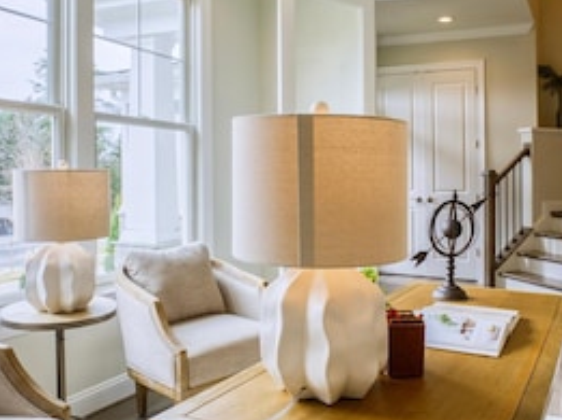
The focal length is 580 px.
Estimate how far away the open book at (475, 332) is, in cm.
152.2
